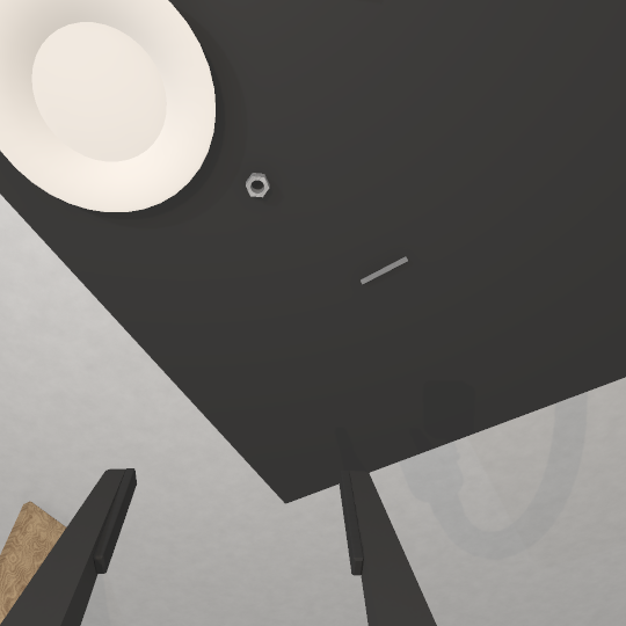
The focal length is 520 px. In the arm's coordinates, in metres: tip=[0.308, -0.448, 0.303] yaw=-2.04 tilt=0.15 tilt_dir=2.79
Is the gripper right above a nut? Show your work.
Nut: pixel (252, 189)
Where the gripper would land: (259, 149)
Offset right in the image ≈ -0.007 m
Offset up in the image ≈ -0.029 m
Image right, in the arm's axes = (cos(yaw), sin(yaw)) = (cos(-2.04), sin(-2.04)) = (-0.452, -0.892)
Image up, in the arm's axes = (-sin(yaw), cos(yaw)) = (0.892, -0.452)
Move = offset right × image right + offset up × image up = -0.007 × (-0.452, -0.892) + (-0.029) × (0.892, -0.452) = (-0.023, 0.019) m
New position = tip + move = (0.308, -0.448) + (-0.023, 0.019) = (0.285, -0.429) m
Length of the move = √((-0.023)² + 0.019²) = 0.030 m
Lined up (within 0.02 m)? 0.030 ≥ 0.02, so no
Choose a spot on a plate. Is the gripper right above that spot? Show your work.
Plate: pixel (94, 96)
Where the gripper would land: (259, 149)
Offset right in the image ≈ -0.115 m
Offset up in the image ≈ 0.037 m
Image right, in the arm's axes = (cos(yaw), sin(yaw)) = (cos(-2.04), sin(-2.04)) = (-0.452, -0.892)
Image up, in the arm's axes = (-sin(yaw), cos(yaw)) = (0.892, -0.452)
Move = offset right × image right + offset up × image up = -0.115 × (-0.452, -0.892) + 0.037 × (0.892, -0.452) = (0.085, 0.086) m
New position = tip + move = (0.308, -0.448) + (0.085, 0.086) = (0.393, -0.362) m
Length of the move = √(0.085² + 0.086²) = 0.121 m
Lined up (within 0.02 m)? 0.121 ≥ 0.02, so no
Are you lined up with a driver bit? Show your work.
Driver bit: pixel (384, 270)
Where the gripper would land: (259, 149)
Offset right in the image ≈ 0.107 m
Offset up in the image ≈ -0.102 m
Image right, in the arm's axes = (cos(yaw), sin(yaw)) = (cos(-2.04), sin(-2.04)) = (-0.452, -0.892)
Image up, in the arm's axes = (-sin(yaw), cos(yaw)) = (0.892, -0.452)
Move = offset right × image right + offset up × image up = 0.107 × (-0.452, -0.892) + (-0.102) × (0.892, -0.452) = (-0.139, -0.049) m
New position = tip + move = (0.308, -0.448) + (-0.139, -0.049) = (0.169, -0.497) m
Length of the move = √((-0.139)² + (-0.049)²) = 0.147 m
Lined up (within 0.02 m)? 0.147 ≥ 0.02, so no
